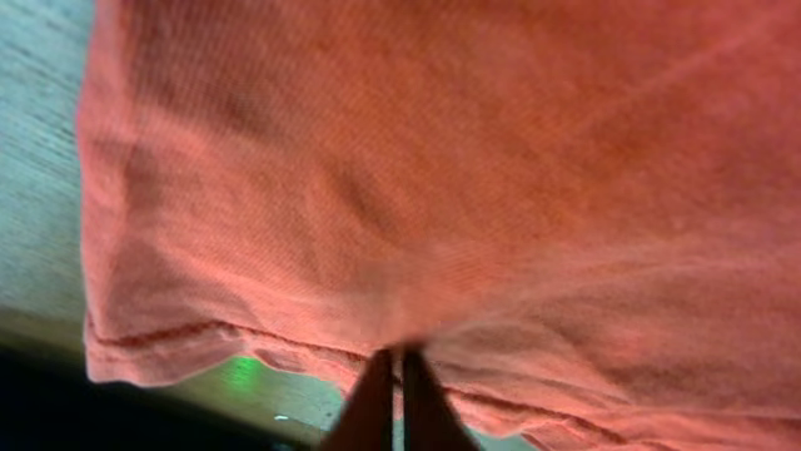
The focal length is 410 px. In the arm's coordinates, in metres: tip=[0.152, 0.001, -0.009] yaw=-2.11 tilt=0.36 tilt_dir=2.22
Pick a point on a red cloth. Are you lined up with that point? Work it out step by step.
Red cloth: at (488, 177)
Where the gripper would land: (399, 365)
Error right in the image ≈ 0.011 m
Error up in the image ≈ 0.059 m
Image right, in the arm's axes = (cos(yaw), sin(yaw)) = (cos(-2.11), sin(-2.11)) = (-0.513, -0.858)
Image up, in the arm's axes = (-sin(yaw), cos(yaw)) = (0.858, -0.513)
Move = error right × image right + error up × image up = 0.011 × (-0.513, -0.858) + 0.059 × (0.858, -0.513) = (0.045, -0.040) m
New position = tip + move = (0.152, 0.001) + (0.045, -0.040) = (0.197, -0.039) m
Length of the move = √(0.045² + (-0.040)²) = 0.060 m
Lined up (within 0.02 m)? 0.060 ≥ 0.02, so no
